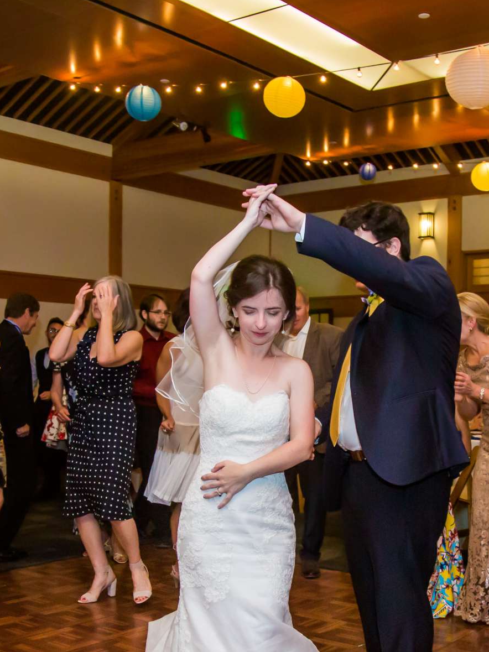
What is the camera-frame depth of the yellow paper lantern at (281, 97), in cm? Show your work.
Edges: (262, 97), (305, 97)
Real span parallel to the image plane: about 30.7 cm
Apparent span = 305 - 262 = 43 px
Focal length: about 890 px
Depth = focal length * real span / apparent span = 890 * 30.7 / 43 = 635.4 cm
